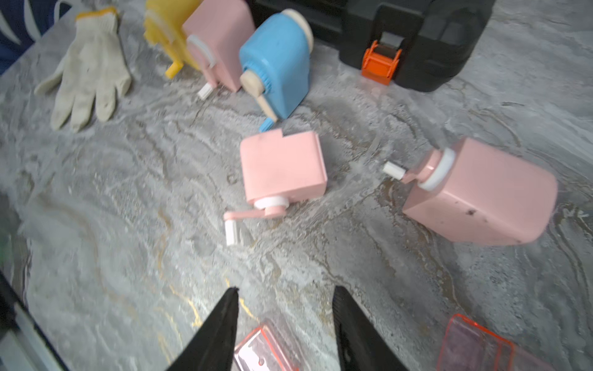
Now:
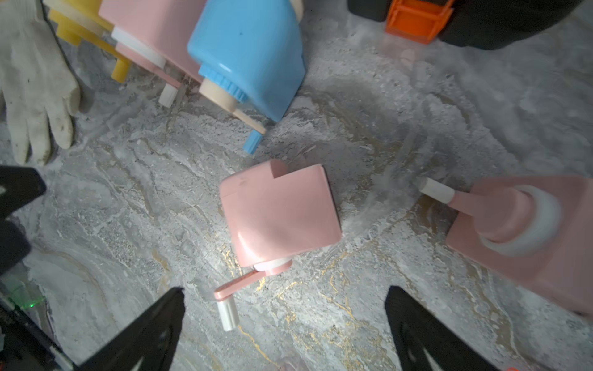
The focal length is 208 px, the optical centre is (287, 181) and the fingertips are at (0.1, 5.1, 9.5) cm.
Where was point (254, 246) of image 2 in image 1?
[260, 182]
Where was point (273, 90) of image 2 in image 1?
[289, 87]
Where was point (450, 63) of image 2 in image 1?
[402, 98]
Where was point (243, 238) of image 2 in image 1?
[254, 177]
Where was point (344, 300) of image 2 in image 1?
[324, 257]
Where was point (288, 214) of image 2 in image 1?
[289, 161]
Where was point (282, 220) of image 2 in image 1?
[284, 165]
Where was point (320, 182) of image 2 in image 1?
[314, 143]
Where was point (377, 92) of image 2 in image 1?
[356, 110]
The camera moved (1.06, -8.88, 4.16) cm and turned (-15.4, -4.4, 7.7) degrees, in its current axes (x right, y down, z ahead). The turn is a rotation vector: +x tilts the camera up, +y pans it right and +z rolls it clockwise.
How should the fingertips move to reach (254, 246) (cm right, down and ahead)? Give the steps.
Match in image 1: (260, 182)
Lens distortion: small
With the camera's turn undone = (260, 182) rotated by (15.4, 4.4, -7.7) degrees = (272, 128)
Disparity in y = 128 - 246 = -118 px
Pixels from centre = 128 - 181 = -53 px
Depth = (focal length · move down - pixels from centre · move ahead) / disparity = (208 · (-8.88) - (-53) · 4.16) / (-118) = (-1847.04 - (-220.48)) / (-118) = -1626.56 / (-118) = 13.8 cm
Right of the camera ≈ -2.2 cm
Down from the camera ≈ 4.0 cm
Offset = (right, down, depth) - fingertips = (-2.2, 4.0, 13.8) - (0.1, 5.1, 9.5) = (-2.3, -1.1, 4.3) cm
Between the fingers? no
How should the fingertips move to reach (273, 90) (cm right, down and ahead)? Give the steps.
Match in image 1: (289, 87)
Lens distortion: small
With the camera's turn undone = (289, 87) rotated by (15.4, 4.4, -7.7) degrees = (288, 8)
Disparity in y = 8 - 90 = -82 px
Pixels from centre = 8 - 181 = -173 px
Depth = (focal length · move down - pixels from centre · move ahead) / disparity = (208 · (-8.88) - (-173) · 4.16) / (-82) = (-1847.04 - (-719.68)) / (-82) = -1127.36 / (-82) = 13.7 cm
Right of the camera ≈ -0.9 cm
Down from the camera ≈ -5.6 cm
Offset = (right, down, depth) - fingertips = (-0.9, -5.6, 13.7) - (0.1, 5.1, 9.5) = (-1.0, -10.7, 4.2) cm
Between the fingers? no
